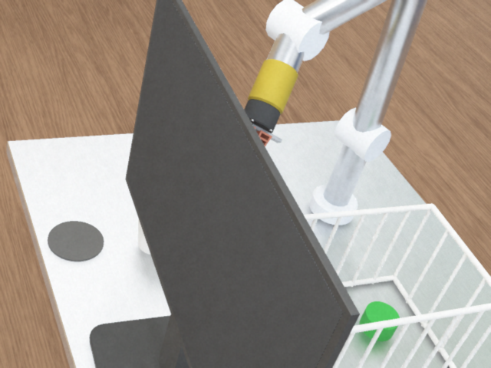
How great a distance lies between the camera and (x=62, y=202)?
129.5cm

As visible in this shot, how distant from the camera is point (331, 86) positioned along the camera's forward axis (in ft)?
11.745

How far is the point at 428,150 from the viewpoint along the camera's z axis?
3334 millimetres

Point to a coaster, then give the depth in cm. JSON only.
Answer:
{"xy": [75, 241], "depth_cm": 122.5}

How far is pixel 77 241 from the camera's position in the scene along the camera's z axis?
1.225 meters

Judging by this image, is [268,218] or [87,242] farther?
[87,242]

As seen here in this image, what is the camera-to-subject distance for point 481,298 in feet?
4.479

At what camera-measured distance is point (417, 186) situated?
121.63 inches

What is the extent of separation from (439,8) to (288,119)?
78.61 inches

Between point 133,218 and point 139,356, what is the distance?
1.013 feet

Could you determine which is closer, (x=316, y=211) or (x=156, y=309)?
(x=156, y=309)

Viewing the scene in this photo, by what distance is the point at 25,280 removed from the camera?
2203mm

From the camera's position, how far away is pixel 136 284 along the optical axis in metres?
1.189

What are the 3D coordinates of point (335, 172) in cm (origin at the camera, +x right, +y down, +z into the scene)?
(17.3, -2.1, 138.6)

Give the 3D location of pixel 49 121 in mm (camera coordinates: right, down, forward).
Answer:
(-766, -244, 2830)

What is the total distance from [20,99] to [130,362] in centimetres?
206.6

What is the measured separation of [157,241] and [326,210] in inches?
19.10

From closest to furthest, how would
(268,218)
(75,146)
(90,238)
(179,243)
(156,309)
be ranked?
(268,218)
(179,243)
(156,309)
(90,238)
(75,146)
